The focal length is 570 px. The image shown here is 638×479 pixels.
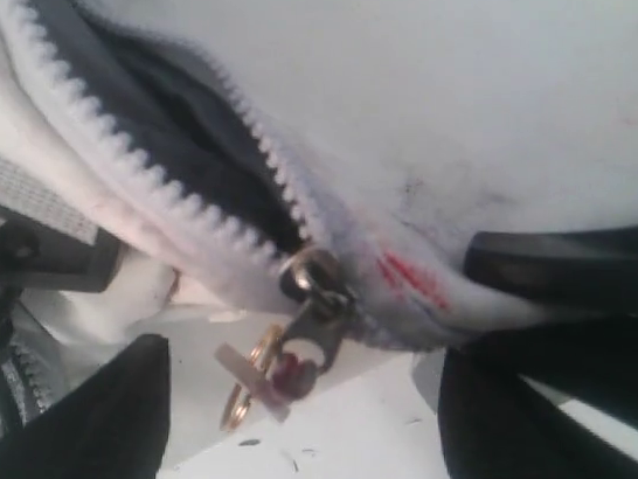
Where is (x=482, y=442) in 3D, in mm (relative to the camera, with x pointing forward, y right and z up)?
(99, 27, -34)

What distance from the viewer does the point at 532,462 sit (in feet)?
0.27

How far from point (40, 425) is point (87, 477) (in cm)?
1.1

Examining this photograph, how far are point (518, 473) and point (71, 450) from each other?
61 mm

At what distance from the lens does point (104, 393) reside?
3.48 inches

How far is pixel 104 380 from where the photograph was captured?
9.2 centimetres

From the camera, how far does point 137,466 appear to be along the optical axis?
9.6 centimetres

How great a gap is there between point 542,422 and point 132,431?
0.06 meters

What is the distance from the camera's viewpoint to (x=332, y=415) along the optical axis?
280 mm

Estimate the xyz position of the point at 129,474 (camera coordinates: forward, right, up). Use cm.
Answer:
(9.2, -3.0, -3.7)

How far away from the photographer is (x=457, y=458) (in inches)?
4.35

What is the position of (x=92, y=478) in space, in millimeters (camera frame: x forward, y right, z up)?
(76, -29, -31)

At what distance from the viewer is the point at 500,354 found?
10.5 centimetres

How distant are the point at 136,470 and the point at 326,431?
0.19 metres

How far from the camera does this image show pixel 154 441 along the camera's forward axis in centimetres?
10.5

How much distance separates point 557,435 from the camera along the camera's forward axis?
3.29 inches
